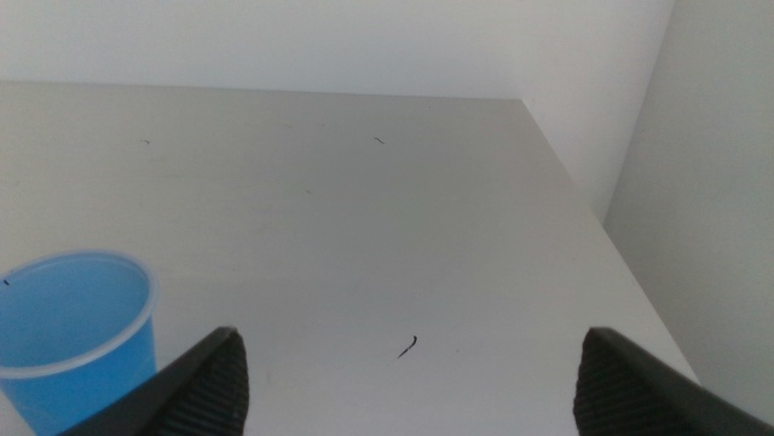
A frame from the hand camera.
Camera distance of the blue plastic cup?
9.9 inches
